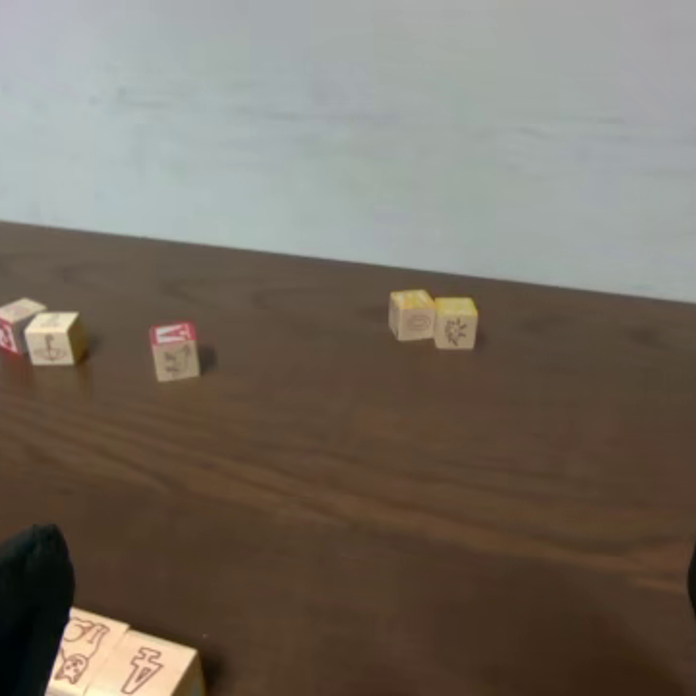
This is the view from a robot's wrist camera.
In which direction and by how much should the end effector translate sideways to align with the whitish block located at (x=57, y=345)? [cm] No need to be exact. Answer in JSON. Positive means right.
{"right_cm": -22}

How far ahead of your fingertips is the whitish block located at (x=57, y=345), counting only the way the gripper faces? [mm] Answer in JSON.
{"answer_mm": 326}

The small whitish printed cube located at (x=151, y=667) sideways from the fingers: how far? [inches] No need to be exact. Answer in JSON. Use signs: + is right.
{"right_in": -3}

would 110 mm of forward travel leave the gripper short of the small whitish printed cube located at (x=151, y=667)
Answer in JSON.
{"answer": false}

